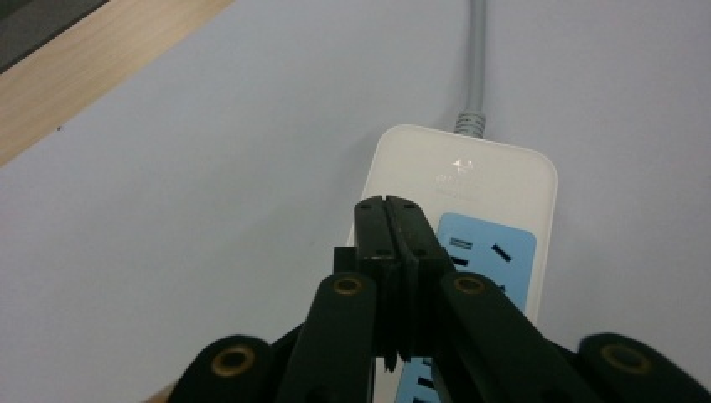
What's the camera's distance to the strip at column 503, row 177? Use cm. About 13.8 centimetres from the camera.
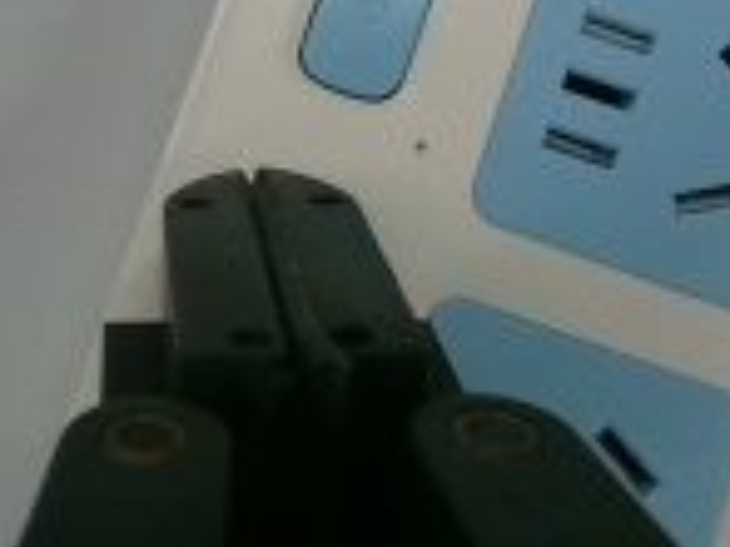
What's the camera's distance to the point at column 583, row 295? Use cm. About 11.7 centimetres from the camera.
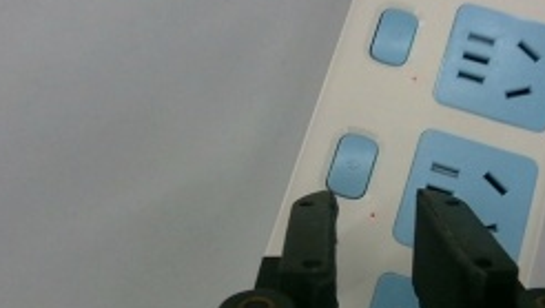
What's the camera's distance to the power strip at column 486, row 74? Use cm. About 13.6 centimetres from the camera.
